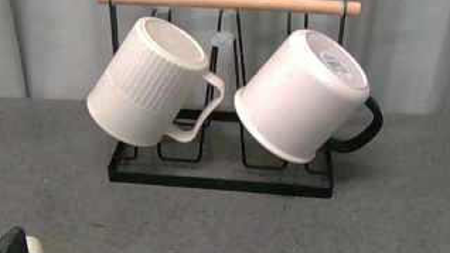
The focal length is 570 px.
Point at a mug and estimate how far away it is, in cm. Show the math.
Position in the image: (310, 86)
Edges: (271, 151), (354, 61)
Span in pixels = sqrt((354 - 271)**2 + (151 - 61)**2) = 122 px
Actual span ~ 10.8 cm
Distance from the camera = focal length * actual span / span in pixels = 570 * 10.8 / 122 = 50.5 cm
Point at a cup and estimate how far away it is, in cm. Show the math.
Position in the image: (160, 62)
Edges: (124, 142), (193, 40)
Span in pixels = sqrt((193 - 124)**2 + (142 - 40)**2) = 123 px
Actual span ~ 11.4 cm
Distance from the camera = focal length * actual span / span in pixels = 570 * 11.4 / 123 = 52.8 cm
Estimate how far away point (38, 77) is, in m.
0.722
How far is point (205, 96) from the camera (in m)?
0.549
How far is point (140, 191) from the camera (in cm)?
55.8
